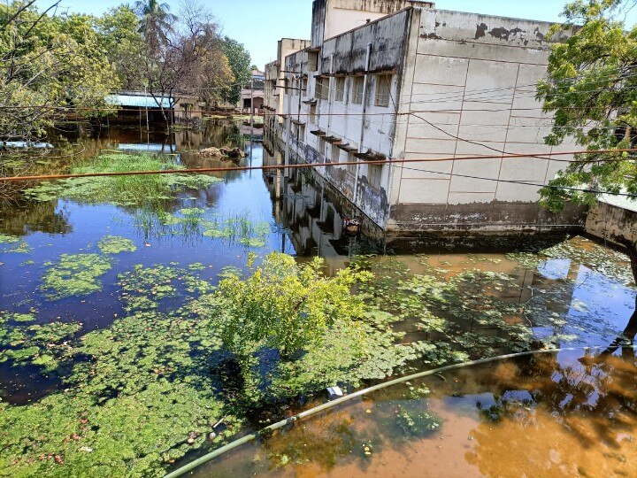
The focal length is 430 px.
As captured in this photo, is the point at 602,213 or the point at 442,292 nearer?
the point at 442,292

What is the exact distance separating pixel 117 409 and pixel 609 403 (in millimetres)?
7005

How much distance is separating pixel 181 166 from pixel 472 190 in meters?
14.0

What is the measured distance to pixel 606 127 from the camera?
320 inches

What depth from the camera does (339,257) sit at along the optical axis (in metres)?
12.0

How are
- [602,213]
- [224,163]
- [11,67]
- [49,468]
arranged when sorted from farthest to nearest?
[224,163] → [602,213] → [11,67] → [49,468]

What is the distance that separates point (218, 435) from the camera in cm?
527

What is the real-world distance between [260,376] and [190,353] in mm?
1276

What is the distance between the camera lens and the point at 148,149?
2612 cm

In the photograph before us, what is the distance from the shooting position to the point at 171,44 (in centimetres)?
3472

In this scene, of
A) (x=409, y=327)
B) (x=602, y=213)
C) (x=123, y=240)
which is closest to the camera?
(x=409, y=327)

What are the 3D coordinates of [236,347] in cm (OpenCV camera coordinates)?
(-132, 175, 689)

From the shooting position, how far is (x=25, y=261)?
9.88 meters

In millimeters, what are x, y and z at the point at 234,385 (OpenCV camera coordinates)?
(-1214, 2103, 6141)

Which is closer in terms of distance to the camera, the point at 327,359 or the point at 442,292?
the point at 327,359

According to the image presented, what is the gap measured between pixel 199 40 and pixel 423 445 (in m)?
37.2

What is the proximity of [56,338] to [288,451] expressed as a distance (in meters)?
4.46

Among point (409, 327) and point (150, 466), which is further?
point (409, 327)

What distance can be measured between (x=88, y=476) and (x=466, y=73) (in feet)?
41.7

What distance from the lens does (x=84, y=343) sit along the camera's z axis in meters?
6.91

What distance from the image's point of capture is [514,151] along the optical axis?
528 inches

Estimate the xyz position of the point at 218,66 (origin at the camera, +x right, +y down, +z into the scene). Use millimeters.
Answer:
(-9337, -16000, 39750)

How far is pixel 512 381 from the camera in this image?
22.3 ft
